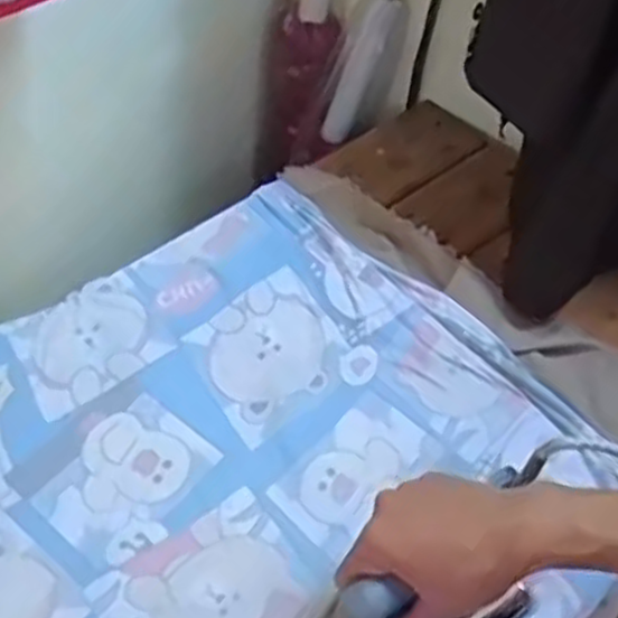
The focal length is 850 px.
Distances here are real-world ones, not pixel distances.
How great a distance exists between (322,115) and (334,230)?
0.789 ft

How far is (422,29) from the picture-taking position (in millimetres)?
896

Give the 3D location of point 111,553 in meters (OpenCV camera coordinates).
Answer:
(-0.146, 0.180, 0.641)

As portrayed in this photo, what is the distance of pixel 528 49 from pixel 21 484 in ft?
1.730

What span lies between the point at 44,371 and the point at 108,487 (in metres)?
0.121

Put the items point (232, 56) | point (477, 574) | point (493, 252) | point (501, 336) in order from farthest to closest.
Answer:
point (232, 56) → point (493, 252) → point (501, 336) → point (477, 574)

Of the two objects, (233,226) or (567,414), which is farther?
(233,226)

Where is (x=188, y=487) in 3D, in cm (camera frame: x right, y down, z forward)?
(-9.4, 13.9, 67.6)

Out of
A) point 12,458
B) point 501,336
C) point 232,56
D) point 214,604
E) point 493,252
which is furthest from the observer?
point 232,56

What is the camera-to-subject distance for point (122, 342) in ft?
2.435

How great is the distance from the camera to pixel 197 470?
68.5cm

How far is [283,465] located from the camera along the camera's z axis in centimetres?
69.0

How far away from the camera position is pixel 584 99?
0.664 m

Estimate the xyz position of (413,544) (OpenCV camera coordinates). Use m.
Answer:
(0.064, 0.143, 0.524)

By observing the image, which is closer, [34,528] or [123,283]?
[34,528]

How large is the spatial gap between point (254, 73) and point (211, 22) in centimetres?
7.7

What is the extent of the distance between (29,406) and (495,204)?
0.504m

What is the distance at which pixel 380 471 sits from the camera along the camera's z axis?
0.689m

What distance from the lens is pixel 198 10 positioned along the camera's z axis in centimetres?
91.9

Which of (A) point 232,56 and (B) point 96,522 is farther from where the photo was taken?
(A) point 232,56

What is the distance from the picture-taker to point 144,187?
104.3 centimetres

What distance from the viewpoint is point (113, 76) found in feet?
3.153

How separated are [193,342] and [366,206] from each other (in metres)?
0.219
